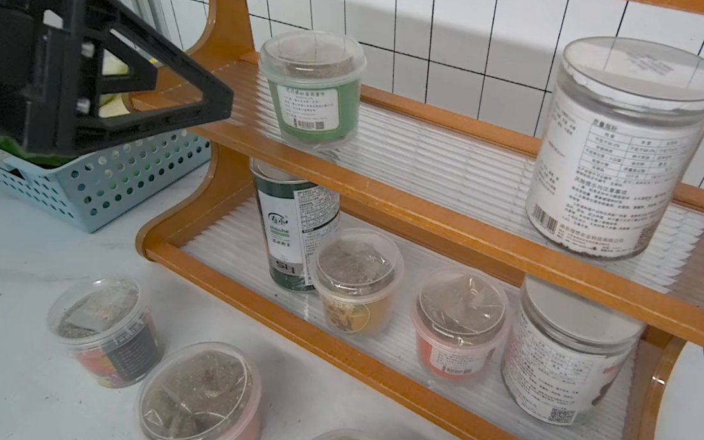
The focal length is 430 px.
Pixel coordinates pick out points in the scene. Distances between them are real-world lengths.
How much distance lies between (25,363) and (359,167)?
333 millimetres

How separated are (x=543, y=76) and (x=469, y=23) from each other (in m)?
0.106

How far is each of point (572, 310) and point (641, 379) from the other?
0.132m

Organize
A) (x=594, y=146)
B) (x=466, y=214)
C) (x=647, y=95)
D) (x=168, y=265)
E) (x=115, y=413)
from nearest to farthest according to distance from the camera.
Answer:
(x=647, y=95) → (x=594, y=146) → (x=466, y=214) → (x=115, y=413) → (x=168, y=265)

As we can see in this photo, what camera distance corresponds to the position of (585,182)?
22.7 cm

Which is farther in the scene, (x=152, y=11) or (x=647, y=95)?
(x=152, y=11)

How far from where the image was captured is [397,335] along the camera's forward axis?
0.403 m

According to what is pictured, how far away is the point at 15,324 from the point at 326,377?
298 mm

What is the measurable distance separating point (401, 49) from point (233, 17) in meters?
0.213

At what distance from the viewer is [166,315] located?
44.9cm

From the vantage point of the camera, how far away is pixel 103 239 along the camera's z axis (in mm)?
539

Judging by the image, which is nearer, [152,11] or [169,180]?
[169,180]

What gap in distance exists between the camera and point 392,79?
1.994 ft

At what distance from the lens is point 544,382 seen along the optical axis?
0.292m

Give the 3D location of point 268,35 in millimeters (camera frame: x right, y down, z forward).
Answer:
(-119, -260, 700)

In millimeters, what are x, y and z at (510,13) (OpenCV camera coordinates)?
(181, -217, 475)

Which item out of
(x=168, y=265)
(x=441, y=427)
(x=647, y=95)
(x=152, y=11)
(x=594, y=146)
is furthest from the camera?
(x=152, y=11)

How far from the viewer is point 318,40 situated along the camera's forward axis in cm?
34.9

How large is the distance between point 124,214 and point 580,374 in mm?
530

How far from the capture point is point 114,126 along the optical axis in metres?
0.225

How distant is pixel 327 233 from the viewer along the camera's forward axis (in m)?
0.402

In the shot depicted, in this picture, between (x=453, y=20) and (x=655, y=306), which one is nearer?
(x=655, y=306)

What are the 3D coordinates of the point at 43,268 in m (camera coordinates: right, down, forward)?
(-0.317, 0.050, 0.507)
